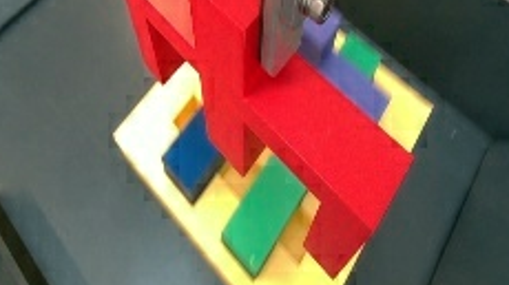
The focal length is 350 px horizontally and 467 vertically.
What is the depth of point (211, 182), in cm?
32.3
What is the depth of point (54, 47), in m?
0.448
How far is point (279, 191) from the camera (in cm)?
29.1
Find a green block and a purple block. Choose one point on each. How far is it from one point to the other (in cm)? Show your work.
Green block: at (268, 206), depth ≈ 28.7 cm
Purple block: at (317, 40), depth ≈ 29.2 cm
Offset across the image ≈ 11.2 cm
Depth offset = 29.2 − 28.7 = 0.5 cm
Straight-line distance = √(offset across the image² + depth offset²) = √(11.2² + 0.5²) = 11.2 cm
